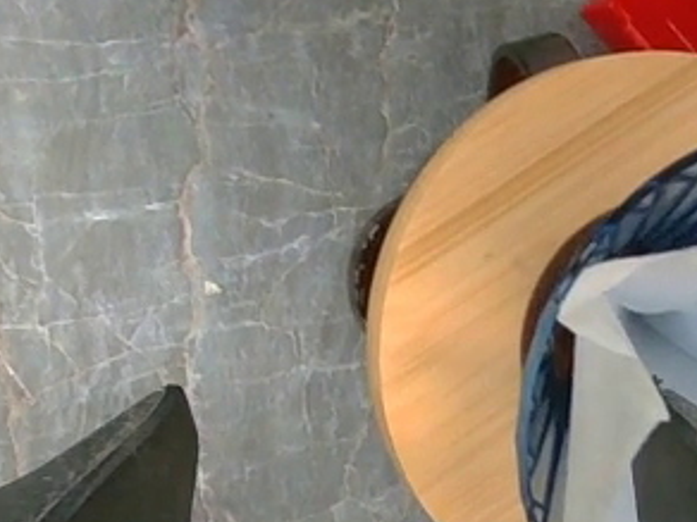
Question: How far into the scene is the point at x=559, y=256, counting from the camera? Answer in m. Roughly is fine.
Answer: 0.21

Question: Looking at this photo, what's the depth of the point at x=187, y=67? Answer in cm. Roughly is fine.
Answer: 28

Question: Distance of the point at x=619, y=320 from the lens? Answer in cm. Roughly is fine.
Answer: 15

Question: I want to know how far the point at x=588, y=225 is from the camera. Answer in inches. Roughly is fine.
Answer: 8

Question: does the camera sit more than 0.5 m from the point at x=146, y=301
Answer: No.

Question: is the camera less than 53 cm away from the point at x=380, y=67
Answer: Yes.

